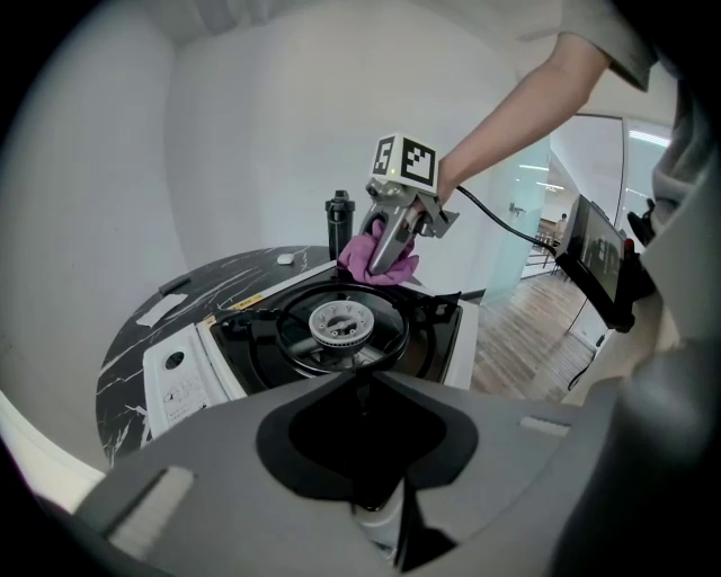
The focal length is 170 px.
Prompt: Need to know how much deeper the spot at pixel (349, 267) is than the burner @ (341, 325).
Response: 6.8 cm

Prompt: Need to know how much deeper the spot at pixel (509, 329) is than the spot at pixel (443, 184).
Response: 111.6 cm

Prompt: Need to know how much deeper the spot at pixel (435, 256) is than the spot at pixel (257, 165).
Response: 63.1 cm

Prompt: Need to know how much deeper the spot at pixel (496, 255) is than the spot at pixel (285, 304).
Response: 127.0 cm

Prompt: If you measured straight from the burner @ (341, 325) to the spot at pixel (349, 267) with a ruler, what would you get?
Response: 9.7 cm

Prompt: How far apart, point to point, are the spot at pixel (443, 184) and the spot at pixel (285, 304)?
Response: 25.9 cm

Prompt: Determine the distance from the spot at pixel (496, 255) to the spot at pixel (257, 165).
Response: 205.6 cm

